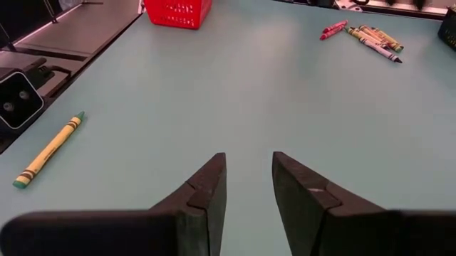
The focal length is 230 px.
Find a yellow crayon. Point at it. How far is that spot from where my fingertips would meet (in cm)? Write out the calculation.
Where the fingertips would meet: at (249, 166), depth ~ 10.9 cm
Yellow crayon: at (30, 171), depth ~ 19.1 cm
Ahead = object depth - fingertip depth = 19.1 - 10.9 = 8.2 cm
Right of the fingertips ~ -17.5 cm
Down from the fingertips ~ 1.9 cm
Distance = sqrt(ahead**2 + right**2 + down**2) = sqrt(8.2**2 + (-17.5)**2 + 1.9**2) = 19.4 cm
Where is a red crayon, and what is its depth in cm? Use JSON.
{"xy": [343, 23], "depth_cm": 47.2}
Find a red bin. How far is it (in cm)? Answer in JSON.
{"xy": [181, 13], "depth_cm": 39.5}
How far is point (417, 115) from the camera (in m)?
0.295
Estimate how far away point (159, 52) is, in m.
0.354
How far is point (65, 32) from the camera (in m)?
2.065
